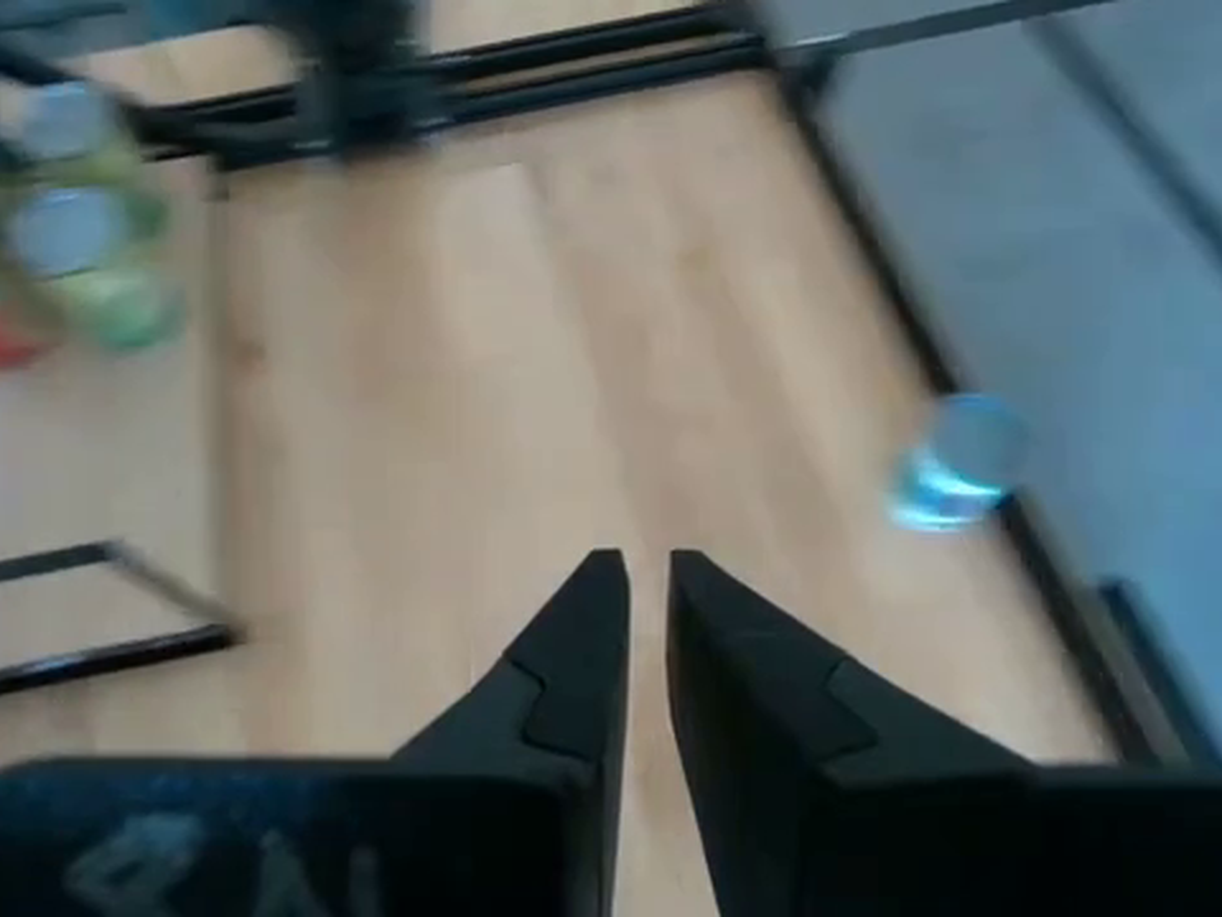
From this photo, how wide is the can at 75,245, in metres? Close to 0.068 m.
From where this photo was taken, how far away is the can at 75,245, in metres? Its depth is about 0.517 m.
